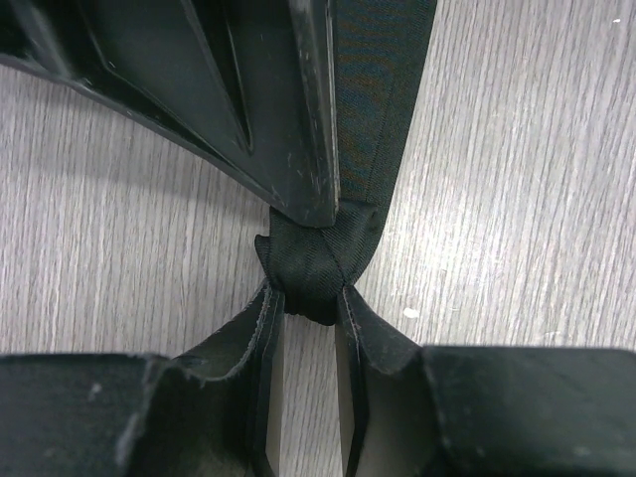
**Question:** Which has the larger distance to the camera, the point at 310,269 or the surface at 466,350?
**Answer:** The point at 310,269 lies farther out.

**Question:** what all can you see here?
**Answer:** dark gripper parts, a dark strip of fabric, a pale streaky surface

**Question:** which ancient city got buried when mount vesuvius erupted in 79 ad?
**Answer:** pompeii is the best known one, though herculaneum was buried too.

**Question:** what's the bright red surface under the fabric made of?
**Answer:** the surface isn't red, it's a pale greyish color with a streaky wood-like grain.

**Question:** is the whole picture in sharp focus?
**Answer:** not quite, the dark parts closest to the camera look a bit soft while the surface behind is fairly clear.

